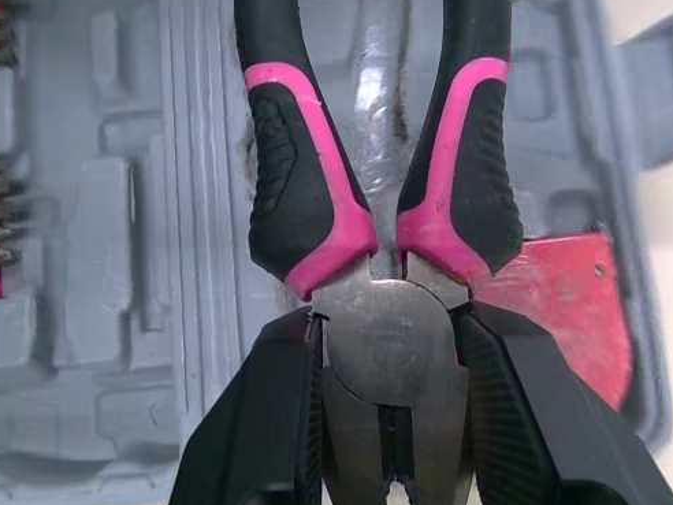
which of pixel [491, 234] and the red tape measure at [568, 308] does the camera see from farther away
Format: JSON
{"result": "red tape measure at [568, 308]"}

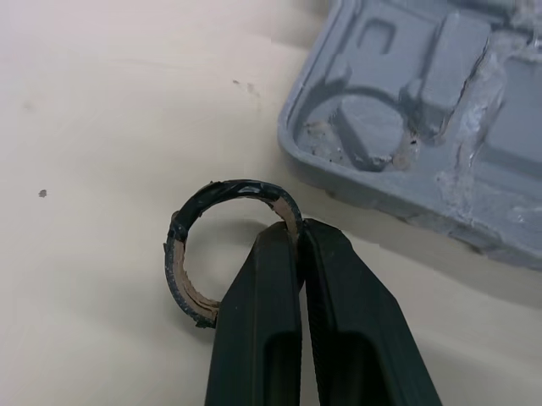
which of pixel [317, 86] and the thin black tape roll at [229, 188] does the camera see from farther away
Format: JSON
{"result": "pixel [317, 86]"}

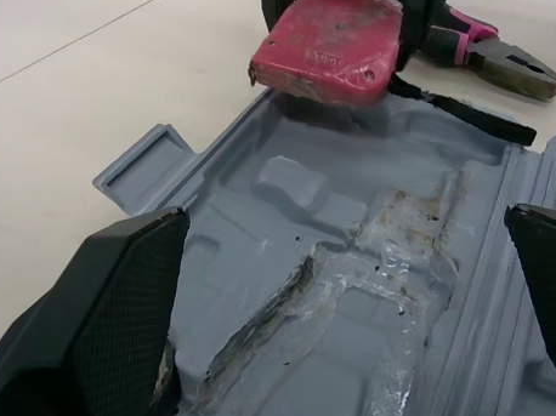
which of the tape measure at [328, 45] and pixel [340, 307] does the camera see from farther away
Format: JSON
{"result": "tape measure at [328, 45]"}

